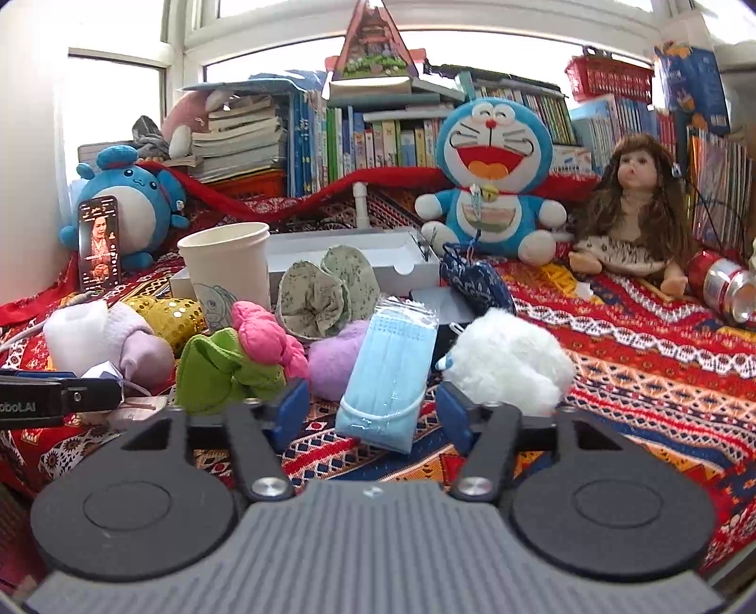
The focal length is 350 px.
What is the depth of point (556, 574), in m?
0.03
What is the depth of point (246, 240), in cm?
24.0
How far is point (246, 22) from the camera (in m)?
0.67
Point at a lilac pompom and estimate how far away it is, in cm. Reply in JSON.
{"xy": [333, 359], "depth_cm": 20.9}
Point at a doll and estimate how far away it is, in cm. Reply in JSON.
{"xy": [633, 213], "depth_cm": 39.3}
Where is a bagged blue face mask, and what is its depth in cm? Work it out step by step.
Pixel: (390, 378)
Edges: (354, 364), (426, 382)
Size in pixels = √((426 - 354)² + (382 - 364)²) = 74 px
Physical size ≈ 3.8 cm
Distance = focal length × physical size / size in pixels = 350 × 3.8 / 74 = 18.0 cm
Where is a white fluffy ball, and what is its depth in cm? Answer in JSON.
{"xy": [508, 362], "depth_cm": 17.1}
